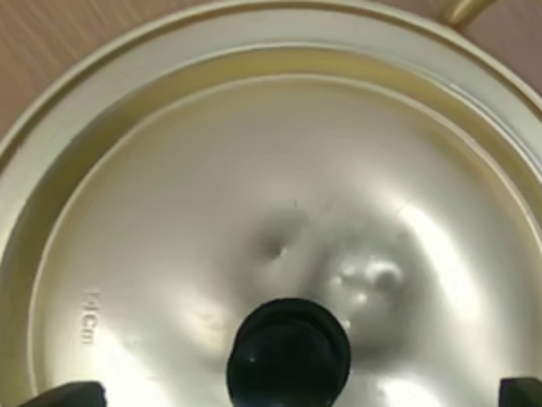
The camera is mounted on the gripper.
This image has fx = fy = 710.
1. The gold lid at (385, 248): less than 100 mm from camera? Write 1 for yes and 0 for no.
0
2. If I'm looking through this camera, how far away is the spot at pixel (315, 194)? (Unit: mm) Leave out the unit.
176
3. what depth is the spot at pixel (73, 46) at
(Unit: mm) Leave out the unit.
249
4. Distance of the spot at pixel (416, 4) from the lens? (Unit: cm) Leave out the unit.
23.5
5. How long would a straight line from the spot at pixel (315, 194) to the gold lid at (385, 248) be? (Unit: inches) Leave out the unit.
0.9
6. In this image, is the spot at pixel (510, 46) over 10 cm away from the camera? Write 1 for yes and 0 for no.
1
